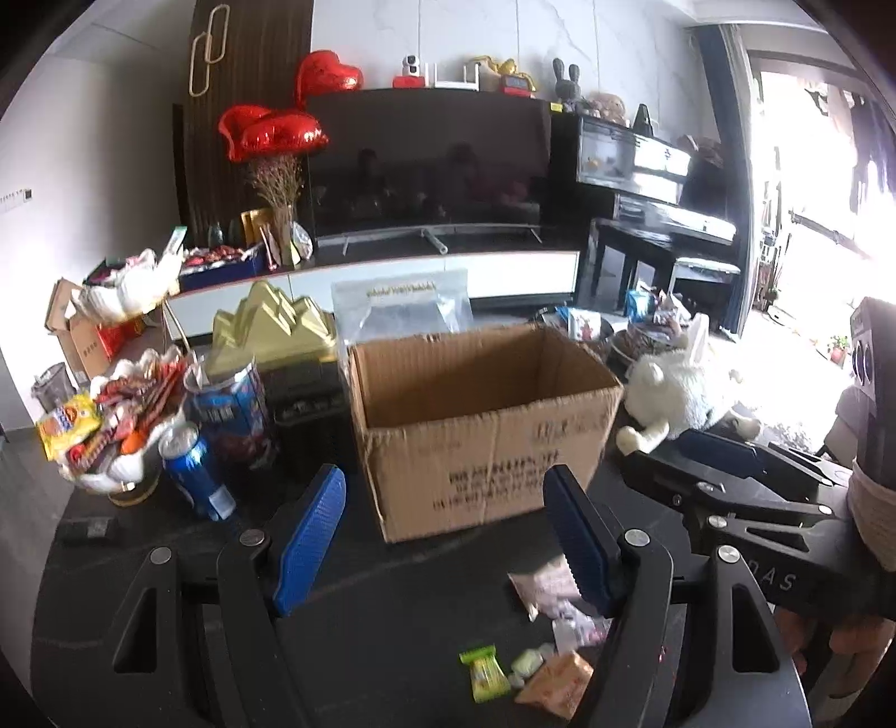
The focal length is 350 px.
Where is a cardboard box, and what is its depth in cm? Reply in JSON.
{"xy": [462, 420], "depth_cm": 24.6}
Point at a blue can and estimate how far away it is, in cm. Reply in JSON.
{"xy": [191, 466], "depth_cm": 26.9}
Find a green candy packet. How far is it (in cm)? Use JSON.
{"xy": [486, 676], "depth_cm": 20.1}
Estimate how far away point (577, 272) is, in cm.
152.3
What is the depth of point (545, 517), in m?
0.344
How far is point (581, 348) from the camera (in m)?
0.342
